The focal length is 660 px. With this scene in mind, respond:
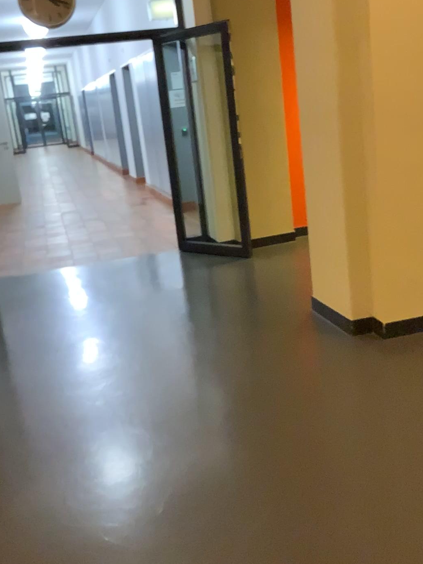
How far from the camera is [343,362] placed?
11.2 feet

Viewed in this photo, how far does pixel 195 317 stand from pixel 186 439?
159 cm

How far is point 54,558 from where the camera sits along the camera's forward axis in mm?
2193

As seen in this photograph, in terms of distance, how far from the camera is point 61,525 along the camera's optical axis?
93.1 inches

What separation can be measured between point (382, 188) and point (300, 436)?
143cm

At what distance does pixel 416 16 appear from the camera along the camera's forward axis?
3.25 m

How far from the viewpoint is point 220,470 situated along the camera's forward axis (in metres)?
2.59

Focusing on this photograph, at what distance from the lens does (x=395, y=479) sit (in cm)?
240

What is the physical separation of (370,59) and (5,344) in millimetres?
2791

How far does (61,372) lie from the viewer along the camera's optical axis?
3722 millimetres

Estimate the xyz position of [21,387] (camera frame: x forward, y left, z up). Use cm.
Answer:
(358, 103, -57)

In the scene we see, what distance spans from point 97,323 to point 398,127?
7.60 feet

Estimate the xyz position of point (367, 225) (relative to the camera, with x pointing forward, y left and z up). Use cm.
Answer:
(354, -84, 31)

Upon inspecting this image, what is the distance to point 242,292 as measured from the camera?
4776 millimetres

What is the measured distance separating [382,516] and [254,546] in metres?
0.44

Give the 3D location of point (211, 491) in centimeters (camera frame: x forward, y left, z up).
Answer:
(246, 0, -77)

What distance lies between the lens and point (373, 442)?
2649mm
